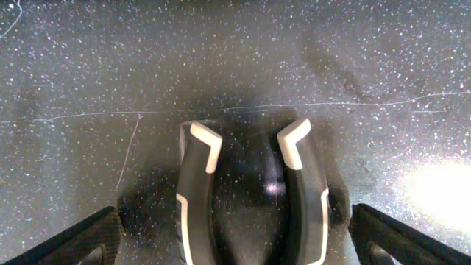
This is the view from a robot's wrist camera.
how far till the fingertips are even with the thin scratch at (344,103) Roughly 25mm.
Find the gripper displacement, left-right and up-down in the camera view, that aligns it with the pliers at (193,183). Adjust 13mm to the left and 23mm up.
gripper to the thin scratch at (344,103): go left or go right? For the thin scratch at (344,103), it's right.
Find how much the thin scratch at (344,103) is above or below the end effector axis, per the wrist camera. Shift 42mm up to line up.
